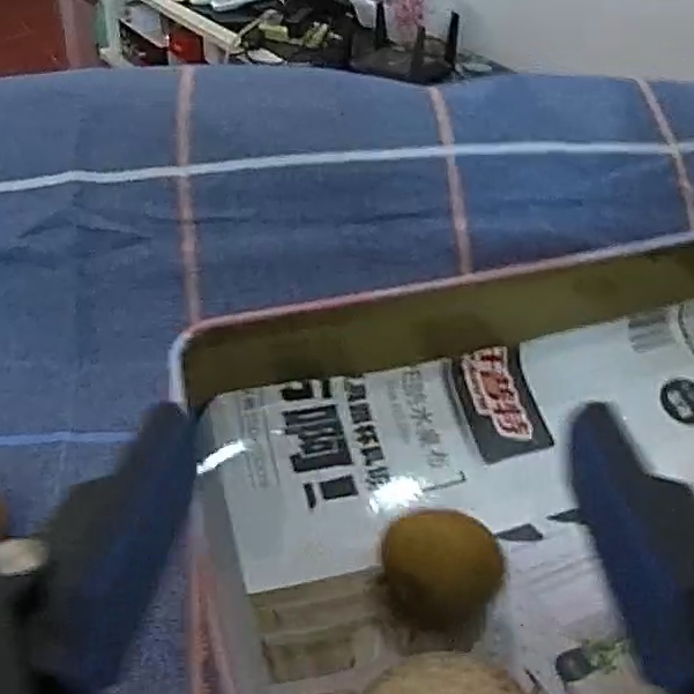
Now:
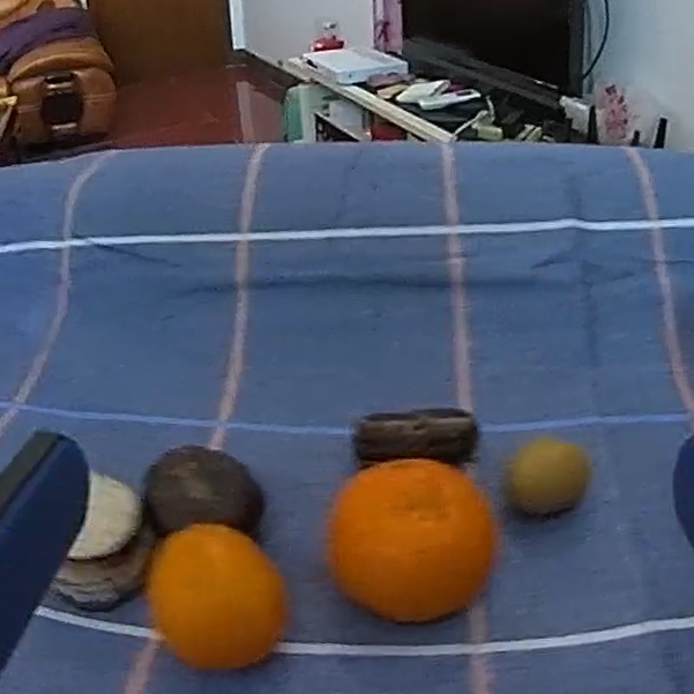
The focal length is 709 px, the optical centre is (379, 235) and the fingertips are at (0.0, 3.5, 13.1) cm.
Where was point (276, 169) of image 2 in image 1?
out of view
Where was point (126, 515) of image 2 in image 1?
out of view
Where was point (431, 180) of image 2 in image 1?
out of view
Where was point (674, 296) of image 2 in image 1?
[200, 267]
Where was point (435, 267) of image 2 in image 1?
out of view
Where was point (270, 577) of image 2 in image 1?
out of view
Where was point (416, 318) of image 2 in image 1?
out of view
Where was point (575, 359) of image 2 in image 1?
[65, 353]
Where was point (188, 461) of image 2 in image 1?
out of view
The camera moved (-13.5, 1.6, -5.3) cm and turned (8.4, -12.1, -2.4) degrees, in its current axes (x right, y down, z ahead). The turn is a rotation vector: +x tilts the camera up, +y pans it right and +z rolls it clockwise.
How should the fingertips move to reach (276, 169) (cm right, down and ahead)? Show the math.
In image 1: out of view, so can't triangulate
Depth ≈ 32.2 cm
Right of the camera = (x - centre x) * depth / focal length = (276 - 379) * 32.2 / 709 = -4.7 cm
Down from the camera = (y - centre y) * depth / focal length = (169 - 235) * 32.2 / 709 = -3.0 cm
Offset = (right, down, depth) - fingertips = (-4.7, -3.0, 32.2) - (0.0, 3.5, 13.1) = (-4.7, -6.5, 19.1) cm
Would closing now pinch that exact spot? no
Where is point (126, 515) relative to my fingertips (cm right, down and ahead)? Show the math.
In image 1: out of view, so can't triangulate
Depth ≈ 17.8 cm
Right of the camera ≈ -7.1 cm
Down from the camera ≈ 7.8 cm
Offset = (right, down, depth) - fingertips = (-7.1, 7.8, 17.8) - (0.0, 3.5, 13.1) = (-7.1, 4.3, 4.7) cm
Would closing now pinch that exact spot? no
